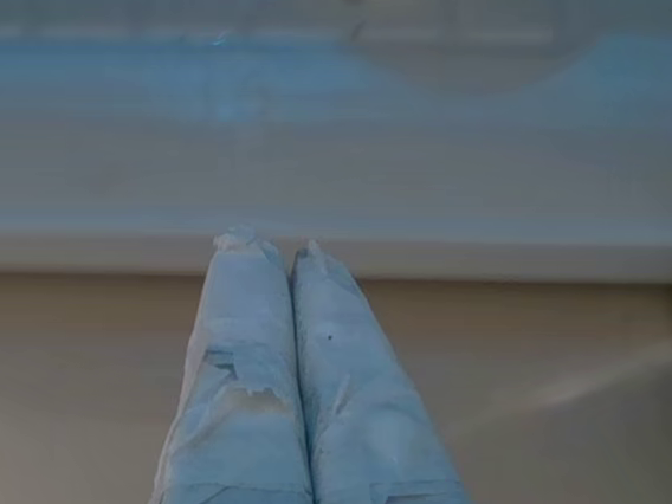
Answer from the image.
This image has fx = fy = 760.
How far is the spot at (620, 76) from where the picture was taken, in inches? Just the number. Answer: 9
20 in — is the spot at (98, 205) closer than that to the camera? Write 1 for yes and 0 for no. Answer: 1
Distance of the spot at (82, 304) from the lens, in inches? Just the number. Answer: 10
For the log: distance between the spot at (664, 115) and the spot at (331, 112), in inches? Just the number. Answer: 4
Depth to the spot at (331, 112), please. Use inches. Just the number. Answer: 9
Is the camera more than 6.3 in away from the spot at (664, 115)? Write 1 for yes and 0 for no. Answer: 1
